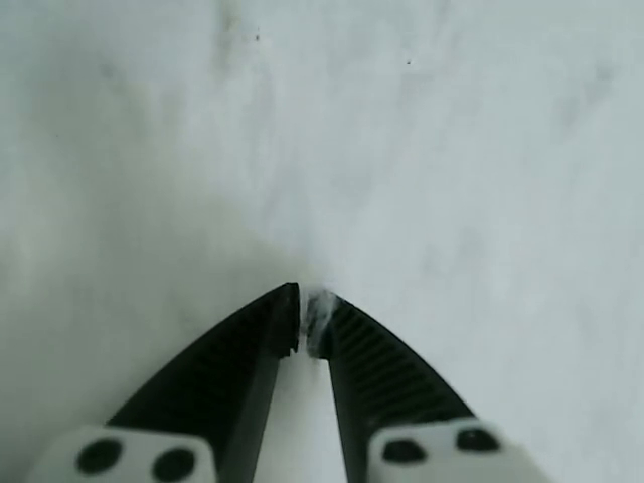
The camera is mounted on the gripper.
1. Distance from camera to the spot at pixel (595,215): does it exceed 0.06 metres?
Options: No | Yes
Yes
